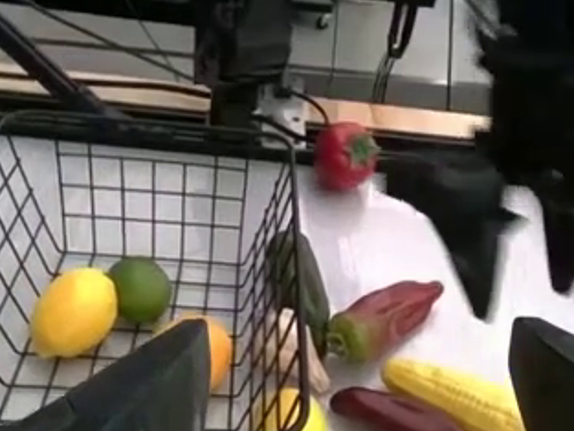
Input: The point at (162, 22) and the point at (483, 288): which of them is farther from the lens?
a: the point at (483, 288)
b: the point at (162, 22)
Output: b: the point at (162, 22)
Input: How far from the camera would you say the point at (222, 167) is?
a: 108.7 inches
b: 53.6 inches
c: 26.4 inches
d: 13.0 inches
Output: c: 26.4 inches
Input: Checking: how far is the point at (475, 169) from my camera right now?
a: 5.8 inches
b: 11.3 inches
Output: b: 11.3 inches
